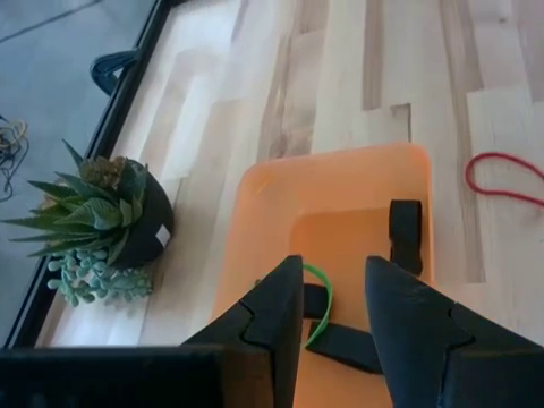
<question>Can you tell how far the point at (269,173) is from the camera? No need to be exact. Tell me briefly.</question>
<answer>26 cm or so.</answer>
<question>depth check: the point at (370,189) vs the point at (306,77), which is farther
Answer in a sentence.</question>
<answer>The point at (306,77) lies farther out.</answer>
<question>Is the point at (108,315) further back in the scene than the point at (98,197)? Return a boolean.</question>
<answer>True</answer>
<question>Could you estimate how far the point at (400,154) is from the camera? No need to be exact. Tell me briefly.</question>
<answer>Somewhere near 22 cm.</answer>
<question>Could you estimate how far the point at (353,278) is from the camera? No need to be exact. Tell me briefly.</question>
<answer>About 26 cm.</answer>
